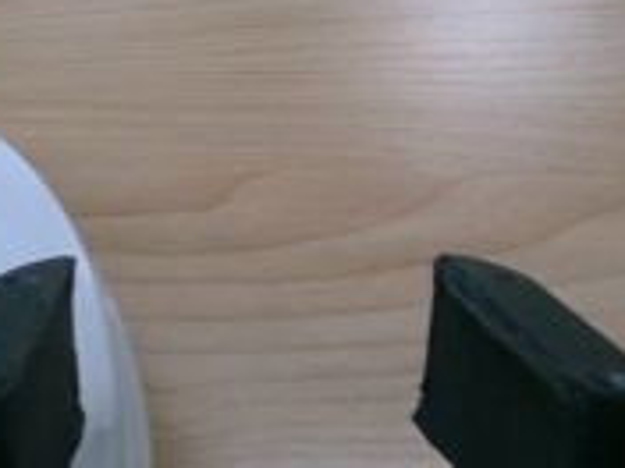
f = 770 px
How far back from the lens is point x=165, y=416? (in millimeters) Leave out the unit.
168
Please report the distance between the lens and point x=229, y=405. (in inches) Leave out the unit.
6.7
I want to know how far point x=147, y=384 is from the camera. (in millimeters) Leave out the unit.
173
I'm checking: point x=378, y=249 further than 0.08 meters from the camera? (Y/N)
Y
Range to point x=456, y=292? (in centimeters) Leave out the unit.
9.5
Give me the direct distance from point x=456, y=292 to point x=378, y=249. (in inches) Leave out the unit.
3.9
